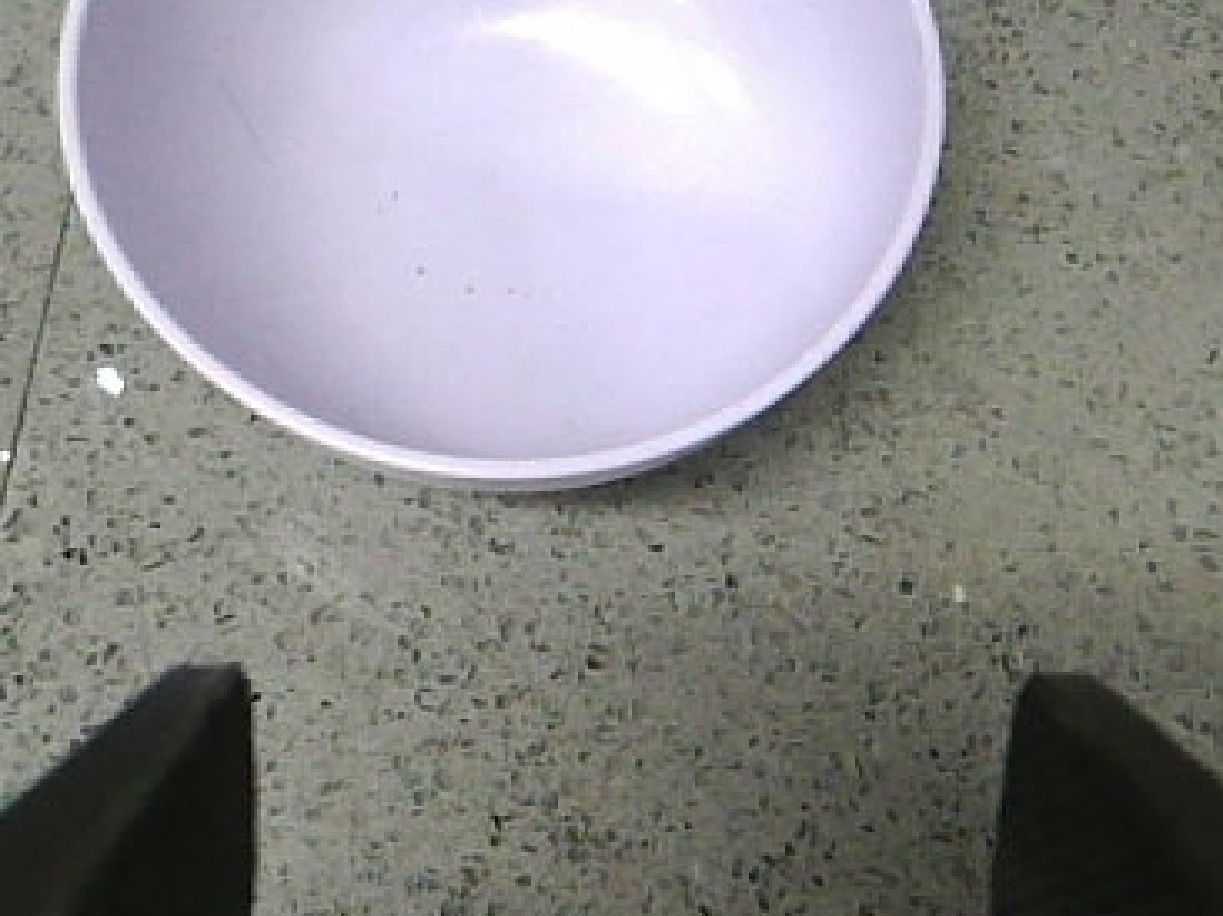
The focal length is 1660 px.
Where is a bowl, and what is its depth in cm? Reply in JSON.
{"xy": [502, 81], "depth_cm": 30.2}
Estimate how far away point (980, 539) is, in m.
0.289
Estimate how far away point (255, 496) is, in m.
0.281
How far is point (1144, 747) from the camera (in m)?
0.105
